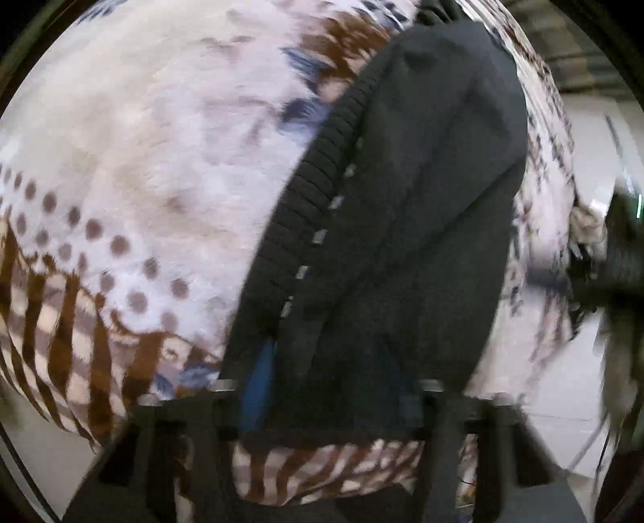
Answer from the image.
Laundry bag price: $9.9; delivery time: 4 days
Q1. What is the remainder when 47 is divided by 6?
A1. 5

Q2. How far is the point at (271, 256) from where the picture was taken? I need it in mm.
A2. 125 mm.

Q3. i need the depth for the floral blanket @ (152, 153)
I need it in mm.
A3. 91 mm.

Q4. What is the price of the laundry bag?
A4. $9.9

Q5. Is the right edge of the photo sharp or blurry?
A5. Blurry

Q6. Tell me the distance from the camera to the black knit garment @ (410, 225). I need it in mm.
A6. 162 mm.

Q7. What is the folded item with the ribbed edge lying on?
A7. A patterned floral blanket

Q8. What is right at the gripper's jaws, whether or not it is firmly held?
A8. The end of a dark garment

